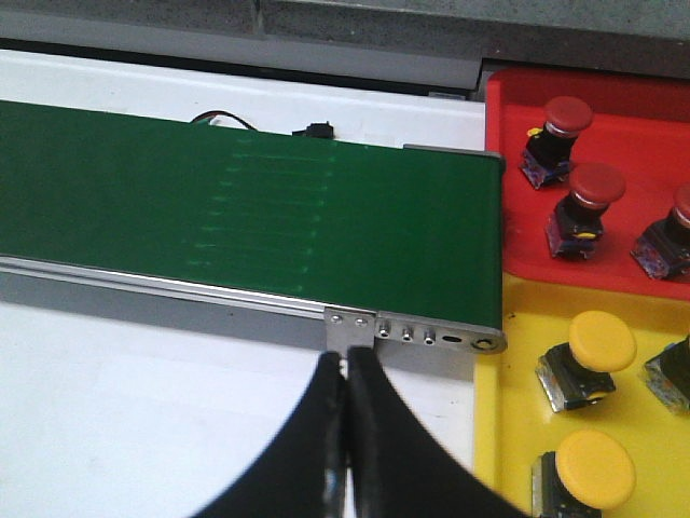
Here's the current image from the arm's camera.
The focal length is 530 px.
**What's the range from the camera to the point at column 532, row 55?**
49.3 cm

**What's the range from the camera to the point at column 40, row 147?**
41.7 cm

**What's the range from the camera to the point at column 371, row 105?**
55.3 cm

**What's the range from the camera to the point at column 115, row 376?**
38.1 cm

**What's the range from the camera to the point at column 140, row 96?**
56.4 cm

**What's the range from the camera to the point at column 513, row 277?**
38.7 cm

